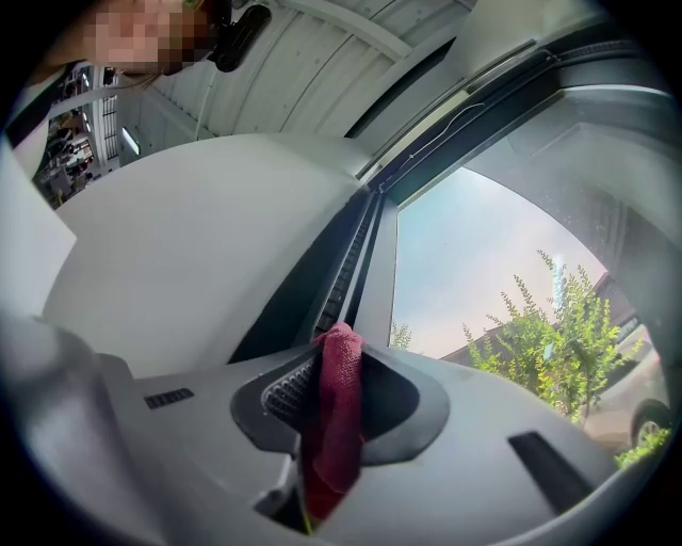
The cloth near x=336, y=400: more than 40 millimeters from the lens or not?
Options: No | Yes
Yes
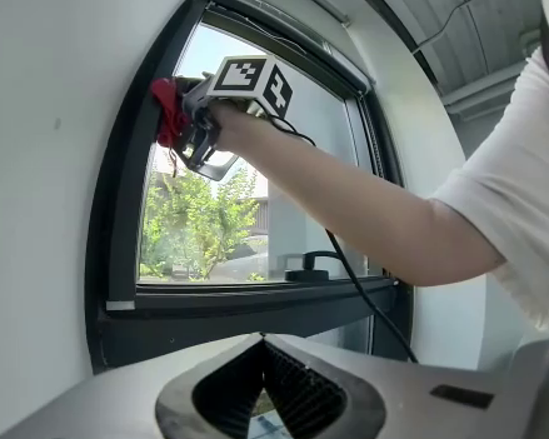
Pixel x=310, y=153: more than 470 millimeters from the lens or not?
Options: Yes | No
No
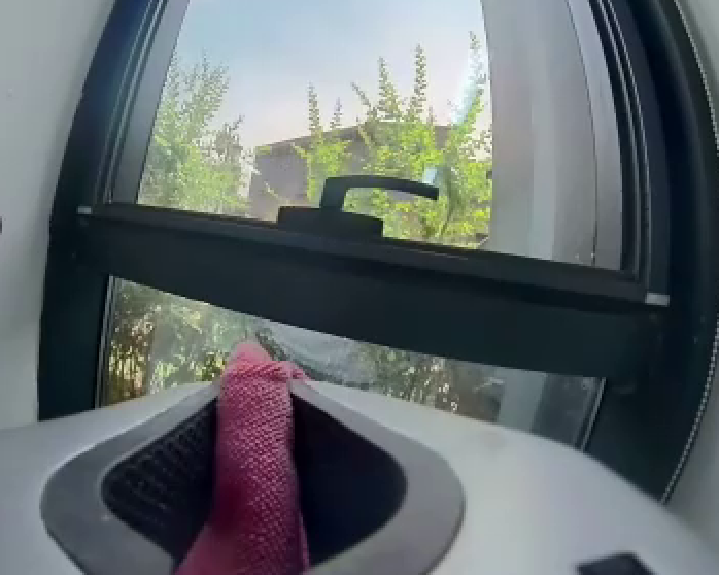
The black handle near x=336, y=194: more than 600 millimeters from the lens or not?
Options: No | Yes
No
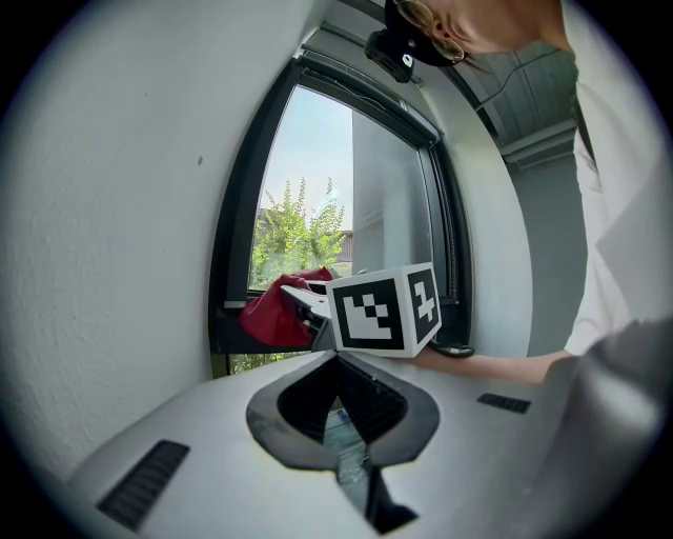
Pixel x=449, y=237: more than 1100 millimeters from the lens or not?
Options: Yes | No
No
